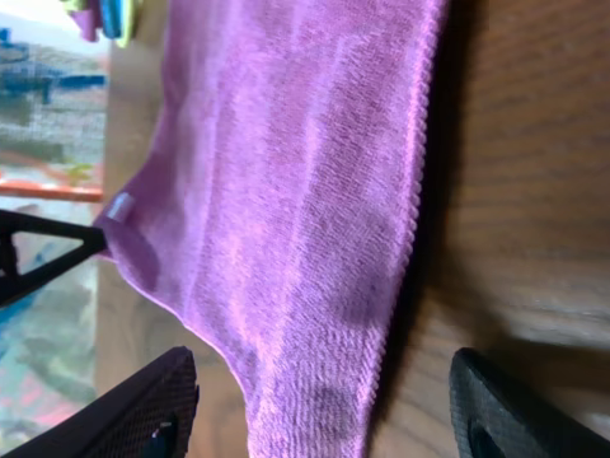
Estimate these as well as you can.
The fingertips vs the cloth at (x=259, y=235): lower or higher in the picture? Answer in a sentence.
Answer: The fingertips are lower in the picture.
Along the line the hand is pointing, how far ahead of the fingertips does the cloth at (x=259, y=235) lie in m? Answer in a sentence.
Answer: Counting only the direction the gripper points, the cloth at (x=259, y=235) is ahead of the jaw tips by 0.086 metres.
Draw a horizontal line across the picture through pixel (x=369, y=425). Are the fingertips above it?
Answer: Yes.
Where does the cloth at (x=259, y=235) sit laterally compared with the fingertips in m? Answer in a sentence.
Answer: Compared with the fingertips, the cloth at (x=259, y=235) sits off to the side by 0.027 metres left.
